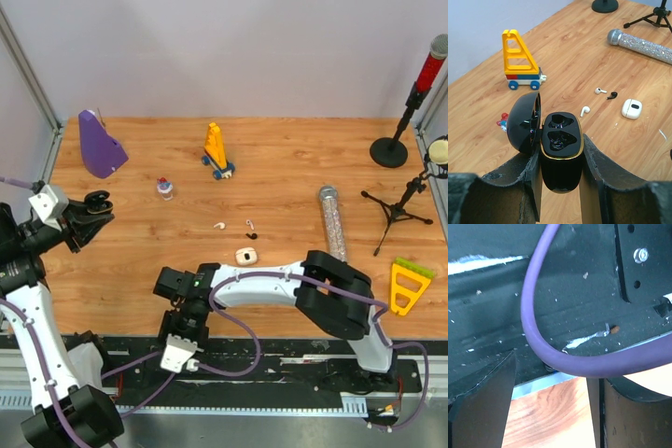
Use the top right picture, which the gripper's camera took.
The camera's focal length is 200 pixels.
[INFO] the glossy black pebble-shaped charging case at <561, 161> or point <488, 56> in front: glossy black pebble-shaped charging case at <561, 161>
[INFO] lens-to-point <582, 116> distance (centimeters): 50.9
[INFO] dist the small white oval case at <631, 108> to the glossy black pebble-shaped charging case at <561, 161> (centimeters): 42.3
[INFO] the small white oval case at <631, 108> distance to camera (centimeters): 48.1
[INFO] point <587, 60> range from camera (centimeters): 64.0
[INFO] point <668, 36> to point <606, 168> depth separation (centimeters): 59.0
